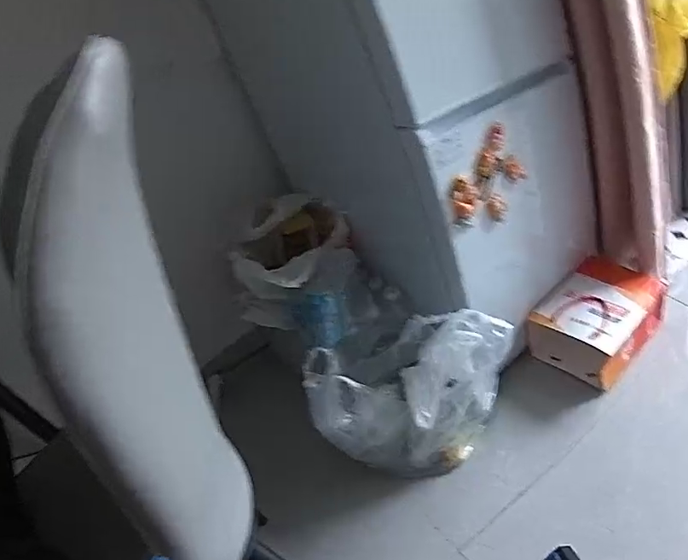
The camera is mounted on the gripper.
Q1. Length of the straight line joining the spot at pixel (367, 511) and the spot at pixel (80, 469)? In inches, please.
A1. The spot at pixel (80, 469) lies at a distance from the spot at pixel (367, 511) of about 20.9 inches.

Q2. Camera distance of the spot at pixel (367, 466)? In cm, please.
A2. From where the picture was taken, the spot at pixel (367, 466) is about 97.7 centimetres away.

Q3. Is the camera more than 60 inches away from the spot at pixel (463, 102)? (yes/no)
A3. No.

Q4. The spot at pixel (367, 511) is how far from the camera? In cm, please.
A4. The spot at pixel (367, 511) lies at roughly 89.5 centimetres from the camera.

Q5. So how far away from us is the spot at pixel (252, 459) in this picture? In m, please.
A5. The spot at pixel (252, 459) is at a depth of 1.084 metres.

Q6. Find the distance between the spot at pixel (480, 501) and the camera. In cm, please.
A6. In this image, the depth of the spot at pixel (480, 501) is roughly 83.8 centimetres.

